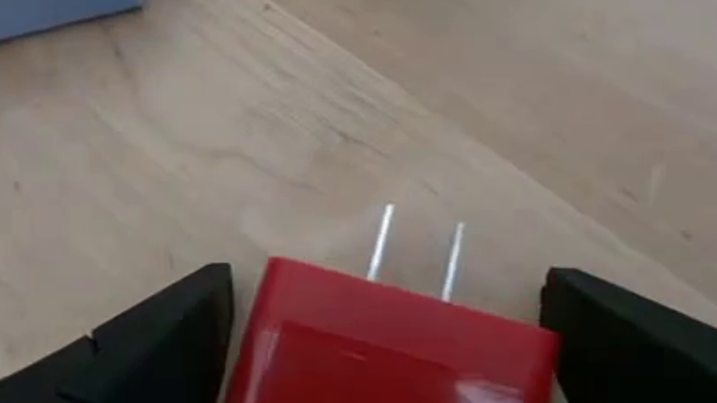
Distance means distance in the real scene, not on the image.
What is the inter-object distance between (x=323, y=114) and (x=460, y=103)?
2.9 cm

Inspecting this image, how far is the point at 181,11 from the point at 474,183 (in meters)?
0.08

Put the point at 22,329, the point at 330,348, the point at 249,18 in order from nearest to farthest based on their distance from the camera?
the point at 330,348 → the point at 22,329 → the point at 249,18

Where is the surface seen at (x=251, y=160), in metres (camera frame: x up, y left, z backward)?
(0.008, 0.022, -0.117)

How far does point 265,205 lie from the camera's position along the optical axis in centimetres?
11.4

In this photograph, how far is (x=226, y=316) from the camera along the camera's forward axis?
3.92 inches

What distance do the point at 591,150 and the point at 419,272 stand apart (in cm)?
4.5

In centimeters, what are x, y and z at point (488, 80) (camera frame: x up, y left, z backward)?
(2.6, -2.8, -12.5)

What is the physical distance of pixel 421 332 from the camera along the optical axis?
0.08m

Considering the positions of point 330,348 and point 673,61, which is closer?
point 330,348

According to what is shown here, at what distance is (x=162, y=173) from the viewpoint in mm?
115

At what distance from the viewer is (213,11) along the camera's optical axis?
12.8 centimetres

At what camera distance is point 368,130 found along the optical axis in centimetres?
12.0

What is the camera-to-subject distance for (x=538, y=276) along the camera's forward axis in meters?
0.11

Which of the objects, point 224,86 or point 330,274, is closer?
point 330,274

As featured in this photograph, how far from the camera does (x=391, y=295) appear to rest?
8.6 centimetres

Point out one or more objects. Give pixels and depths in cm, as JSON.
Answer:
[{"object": "red plug adapter", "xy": [377, 387], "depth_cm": 8.1}]

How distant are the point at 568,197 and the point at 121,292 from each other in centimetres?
9.0
